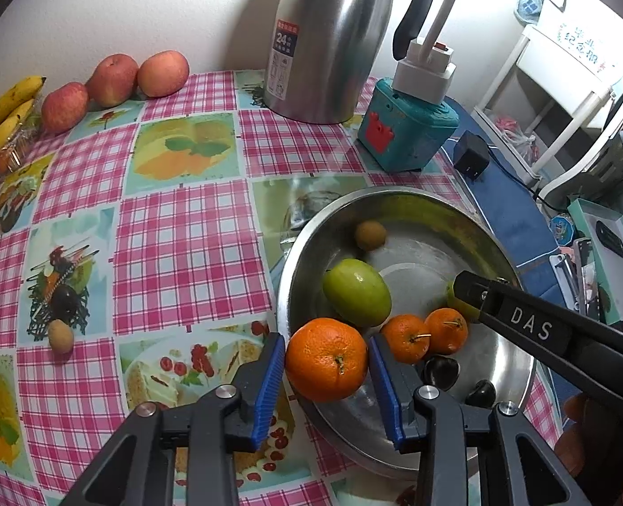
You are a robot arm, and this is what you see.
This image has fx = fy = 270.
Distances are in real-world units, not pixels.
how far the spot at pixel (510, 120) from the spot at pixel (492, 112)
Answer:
0.07m
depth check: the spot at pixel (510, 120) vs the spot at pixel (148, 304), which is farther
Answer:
the spot at pixel (510, 120)
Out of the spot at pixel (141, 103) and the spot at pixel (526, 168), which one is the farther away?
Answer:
the spot at pixel (526, 168)
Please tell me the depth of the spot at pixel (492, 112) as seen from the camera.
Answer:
0.49m
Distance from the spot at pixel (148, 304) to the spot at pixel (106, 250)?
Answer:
0.07m
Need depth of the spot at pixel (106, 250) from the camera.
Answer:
0.18m
